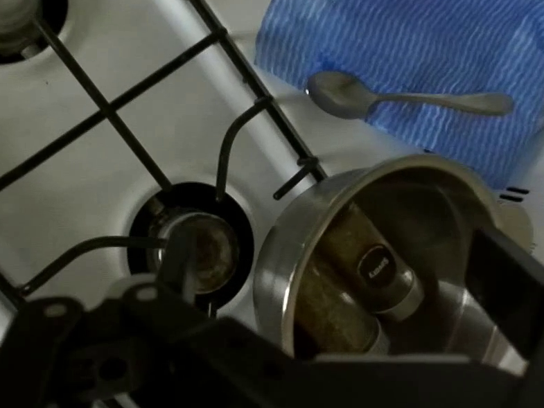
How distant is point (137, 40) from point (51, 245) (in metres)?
0.161

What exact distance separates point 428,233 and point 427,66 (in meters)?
0.151

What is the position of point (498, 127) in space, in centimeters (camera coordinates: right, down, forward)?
(19.5, -6.7, 45.6)

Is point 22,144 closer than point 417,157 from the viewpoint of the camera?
No

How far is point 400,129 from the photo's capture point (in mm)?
437

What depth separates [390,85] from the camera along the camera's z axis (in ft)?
1.398

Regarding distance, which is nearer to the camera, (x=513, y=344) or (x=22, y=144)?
(x=513, y=344)

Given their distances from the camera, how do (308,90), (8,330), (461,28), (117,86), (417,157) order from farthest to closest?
(461,28)
(308,90)
(117,86)
(417,157)
(8,330)

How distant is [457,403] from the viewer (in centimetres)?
8.9

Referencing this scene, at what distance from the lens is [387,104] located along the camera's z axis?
16.93 inches

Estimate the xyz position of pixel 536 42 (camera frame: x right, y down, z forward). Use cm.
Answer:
(22.9, -14.1, 45.7)

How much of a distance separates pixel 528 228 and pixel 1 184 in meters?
0.340

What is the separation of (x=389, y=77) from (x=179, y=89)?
173 millimetres

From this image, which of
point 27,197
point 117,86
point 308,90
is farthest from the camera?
point 308,90

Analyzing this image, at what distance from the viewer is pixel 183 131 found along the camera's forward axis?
15.06 inches

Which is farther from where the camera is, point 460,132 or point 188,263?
point 460,132

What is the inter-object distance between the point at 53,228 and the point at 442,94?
33.0 centimetres

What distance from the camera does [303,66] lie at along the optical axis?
408 millimetres

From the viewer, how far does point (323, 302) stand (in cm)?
32.7

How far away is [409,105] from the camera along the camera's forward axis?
435mm

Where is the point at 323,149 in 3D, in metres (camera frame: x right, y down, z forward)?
(0.042, -0.045, 0.416)

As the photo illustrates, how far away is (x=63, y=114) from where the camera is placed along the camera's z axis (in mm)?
343

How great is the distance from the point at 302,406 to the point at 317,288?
252 millimetres
